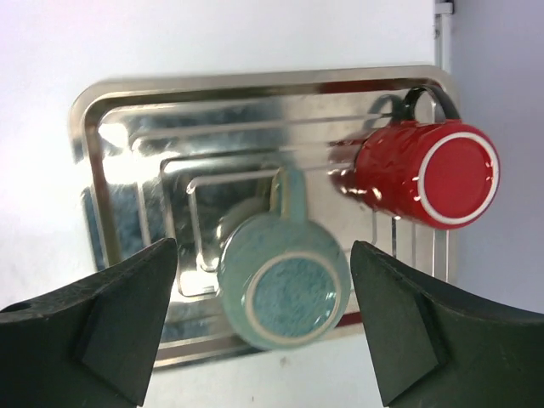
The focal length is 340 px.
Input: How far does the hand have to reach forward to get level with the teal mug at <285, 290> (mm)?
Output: 22 millimeters.
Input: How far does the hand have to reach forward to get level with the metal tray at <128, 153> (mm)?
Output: 130 millimeters.
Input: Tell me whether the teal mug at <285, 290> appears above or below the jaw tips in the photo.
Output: Below.
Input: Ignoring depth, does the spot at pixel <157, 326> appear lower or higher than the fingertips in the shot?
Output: Lower.
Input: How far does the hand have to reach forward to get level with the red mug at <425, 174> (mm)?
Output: 91 millimeters.
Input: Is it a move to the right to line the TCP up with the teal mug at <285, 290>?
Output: Yep.
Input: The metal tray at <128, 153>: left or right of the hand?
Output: Left.
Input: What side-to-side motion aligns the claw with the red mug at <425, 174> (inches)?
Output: 4.6 inches right.
